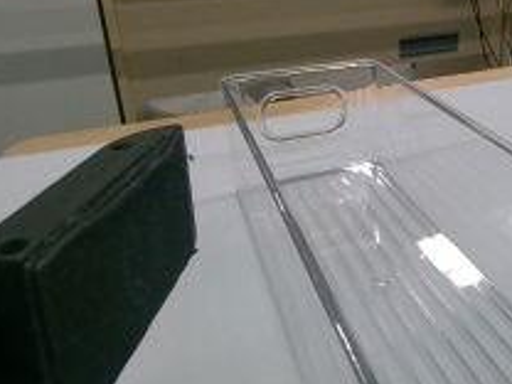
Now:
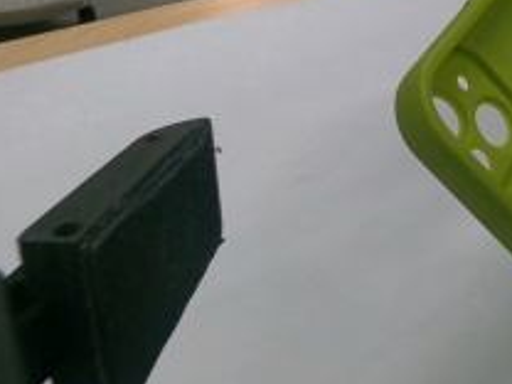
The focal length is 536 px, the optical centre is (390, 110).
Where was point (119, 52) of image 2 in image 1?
[464, 92]
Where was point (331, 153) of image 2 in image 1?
out of view
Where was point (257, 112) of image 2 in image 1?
out of view
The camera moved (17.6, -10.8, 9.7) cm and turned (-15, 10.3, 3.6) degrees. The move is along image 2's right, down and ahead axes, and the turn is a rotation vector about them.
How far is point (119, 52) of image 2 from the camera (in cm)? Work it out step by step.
In image 1: (464, 92)
Lens distortion: small
With the camera's turn undone = (464, 92) rotated by (15, -10.3, -3.6) degrees = (362, -54)
Disparity in x = 362 − 119 = 243 px
Pixels from centre = 362 − 390 = -28 px
Depth = (focal length × move right − pixels from centre × move ahead) / disparity = (536 × 17.6 − (-28) × 9.7) / 243 = (9433.6 − (-271.6)) / 243 = 9705.2 / 243 = 39.9 cm
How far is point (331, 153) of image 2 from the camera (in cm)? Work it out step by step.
In image 1: out of view, so can't triangulate
Depth ≈ 31.1 cm
